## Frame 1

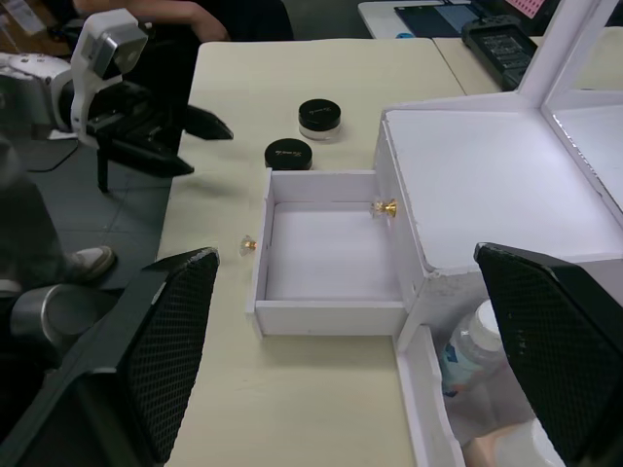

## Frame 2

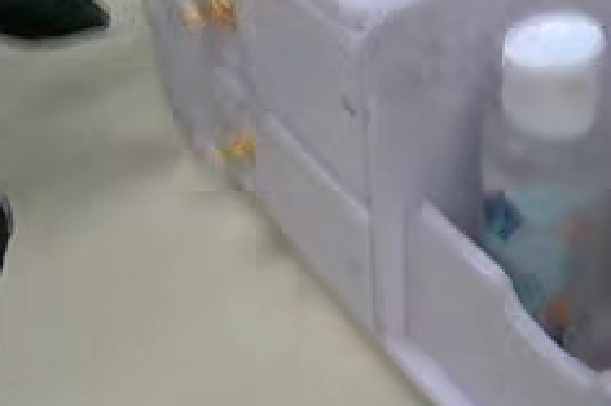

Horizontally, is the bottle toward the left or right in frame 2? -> Right
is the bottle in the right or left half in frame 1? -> Right
